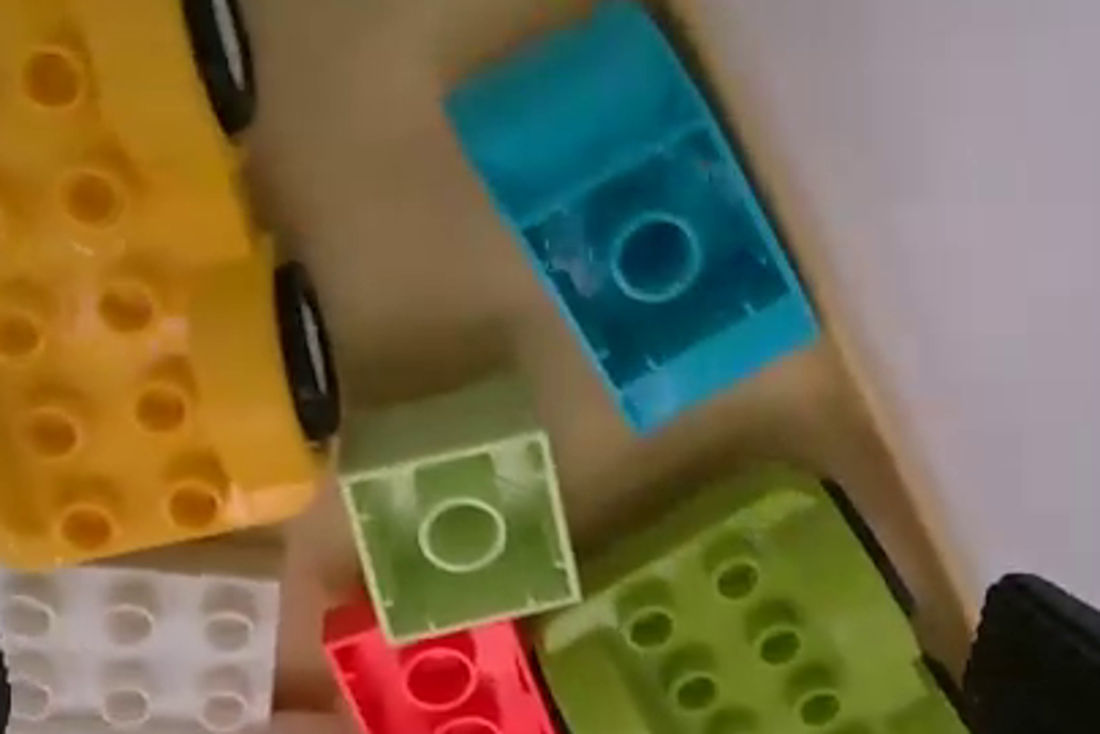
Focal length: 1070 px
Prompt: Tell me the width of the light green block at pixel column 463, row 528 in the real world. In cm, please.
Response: 3.2 centimeters

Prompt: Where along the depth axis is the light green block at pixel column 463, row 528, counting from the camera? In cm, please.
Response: 16.9 centimeters

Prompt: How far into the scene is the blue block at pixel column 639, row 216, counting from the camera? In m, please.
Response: 0.153 meters

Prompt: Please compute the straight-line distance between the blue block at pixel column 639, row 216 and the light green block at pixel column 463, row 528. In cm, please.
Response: 5.7 centimeters

